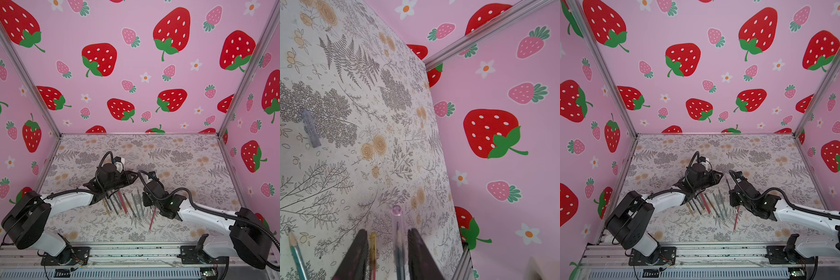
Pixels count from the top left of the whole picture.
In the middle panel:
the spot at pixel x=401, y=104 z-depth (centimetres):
41
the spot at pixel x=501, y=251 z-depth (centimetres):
59
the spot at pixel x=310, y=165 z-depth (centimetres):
17
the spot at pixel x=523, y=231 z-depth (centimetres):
57
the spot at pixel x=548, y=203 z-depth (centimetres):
54
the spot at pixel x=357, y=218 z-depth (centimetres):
21
